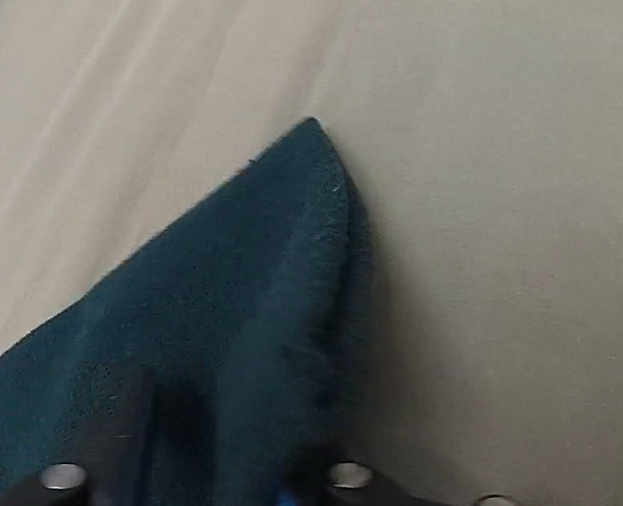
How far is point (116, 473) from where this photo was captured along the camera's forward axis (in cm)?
7.6

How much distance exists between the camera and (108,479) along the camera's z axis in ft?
0.24

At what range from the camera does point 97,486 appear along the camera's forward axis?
72mm

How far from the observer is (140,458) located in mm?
83

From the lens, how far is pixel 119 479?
7.5cm
